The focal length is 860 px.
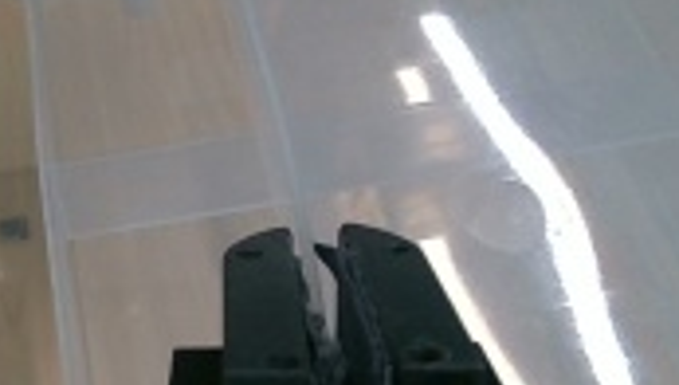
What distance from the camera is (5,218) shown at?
0.320 meters

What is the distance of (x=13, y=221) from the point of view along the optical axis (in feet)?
1.049

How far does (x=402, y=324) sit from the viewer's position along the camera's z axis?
0.084 m

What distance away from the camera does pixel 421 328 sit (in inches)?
3.29

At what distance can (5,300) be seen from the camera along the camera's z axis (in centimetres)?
30.2
